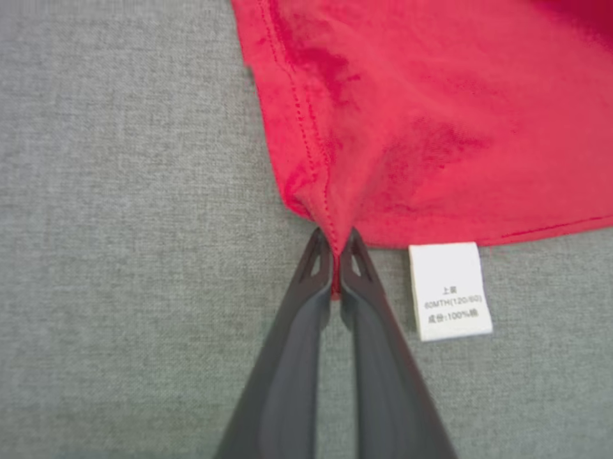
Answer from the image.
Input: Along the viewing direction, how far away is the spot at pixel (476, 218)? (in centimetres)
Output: 12.4 centimetres.
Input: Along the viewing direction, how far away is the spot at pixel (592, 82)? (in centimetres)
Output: 14.2 centimetres.
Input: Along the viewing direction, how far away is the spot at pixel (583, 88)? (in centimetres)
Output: 14.1 centimetres.
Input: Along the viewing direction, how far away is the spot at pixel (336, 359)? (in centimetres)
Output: 11.3 centimetres.
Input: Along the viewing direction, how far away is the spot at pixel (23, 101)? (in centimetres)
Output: 11.2 centimetres.
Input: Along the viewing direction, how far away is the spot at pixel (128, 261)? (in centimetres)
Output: 10.9 centimetres.
